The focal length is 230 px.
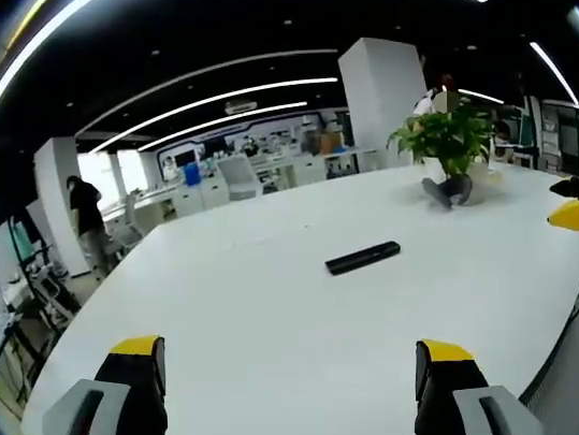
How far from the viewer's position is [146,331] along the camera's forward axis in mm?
311

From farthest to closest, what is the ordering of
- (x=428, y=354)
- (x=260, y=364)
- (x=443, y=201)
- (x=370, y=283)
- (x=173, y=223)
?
(x=173, y=223) → (x=443, y=201) → (x=370, y=283) → (x=260, y=364) → (x=428, y=354)

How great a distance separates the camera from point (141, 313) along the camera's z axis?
0.366m

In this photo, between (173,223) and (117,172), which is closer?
(173,223)

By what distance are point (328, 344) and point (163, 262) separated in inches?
21.45

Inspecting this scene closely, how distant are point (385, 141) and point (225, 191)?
2144 millimetres

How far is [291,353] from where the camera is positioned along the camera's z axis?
0.798ft

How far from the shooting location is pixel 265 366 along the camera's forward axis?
0.752 ft

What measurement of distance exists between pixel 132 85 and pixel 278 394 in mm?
4047

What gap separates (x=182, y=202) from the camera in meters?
2.590

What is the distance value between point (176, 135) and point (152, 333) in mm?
5475

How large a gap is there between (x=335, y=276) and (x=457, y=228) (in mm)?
320

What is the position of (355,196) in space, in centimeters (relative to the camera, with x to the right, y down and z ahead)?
(24.0, -8.0, 80.8)

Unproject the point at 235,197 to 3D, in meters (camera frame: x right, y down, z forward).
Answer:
(-0.540, -0.207, 2.240)

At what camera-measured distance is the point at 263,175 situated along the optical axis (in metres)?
2.851

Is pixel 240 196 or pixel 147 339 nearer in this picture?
pixel 147 339

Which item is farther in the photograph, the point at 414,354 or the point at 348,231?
the point at 348,231

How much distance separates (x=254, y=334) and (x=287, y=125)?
5.059 m

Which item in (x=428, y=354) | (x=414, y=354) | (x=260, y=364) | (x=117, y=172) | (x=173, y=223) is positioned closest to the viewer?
(x=428, y=354)

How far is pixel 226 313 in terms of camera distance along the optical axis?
343 mm

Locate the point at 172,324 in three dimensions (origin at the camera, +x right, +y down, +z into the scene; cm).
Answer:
(-20.6, 18.5, 32.6)

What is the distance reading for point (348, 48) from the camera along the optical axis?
9.751 ft

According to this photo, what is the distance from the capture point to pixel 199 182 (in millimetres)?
3051
